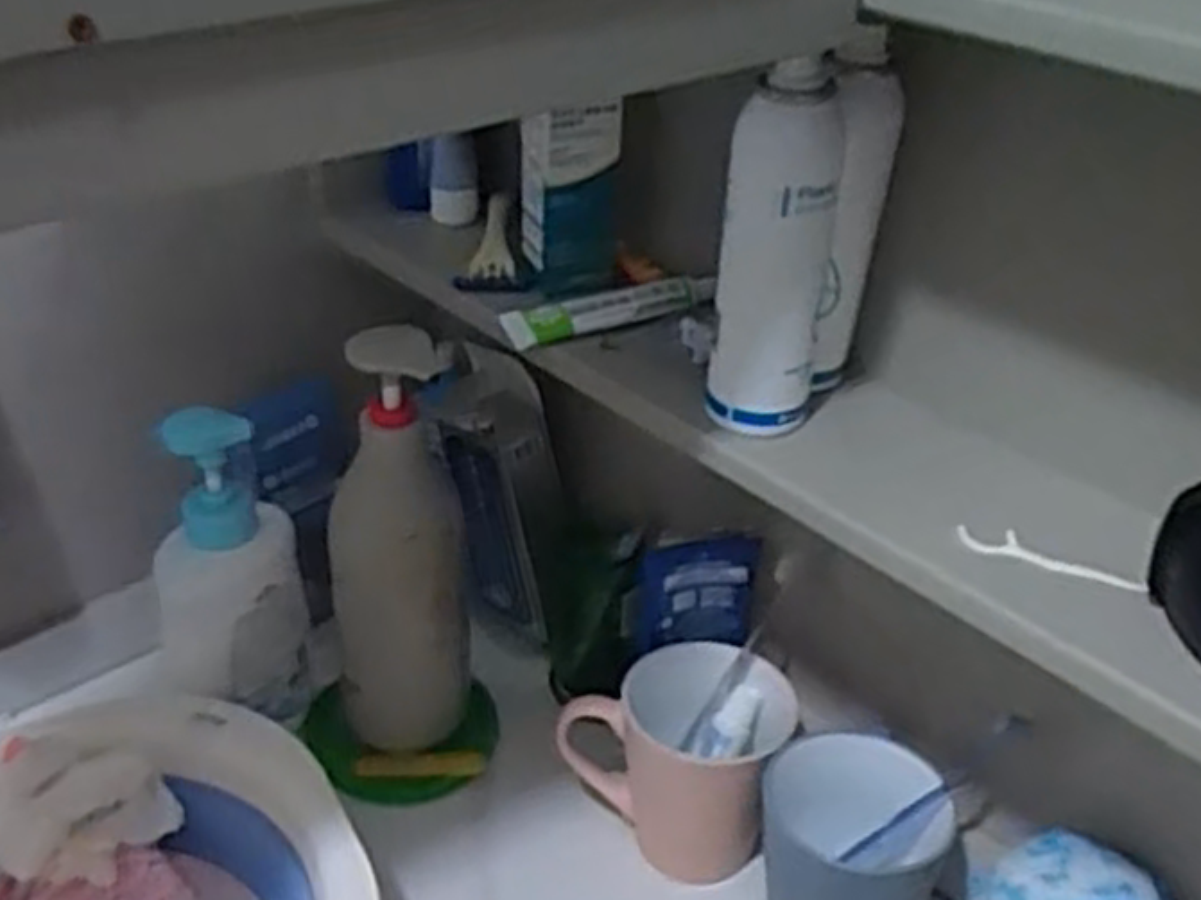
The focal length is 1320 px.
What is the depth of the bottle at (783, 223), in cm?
55.8
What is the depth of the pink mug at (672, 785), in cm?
73.4
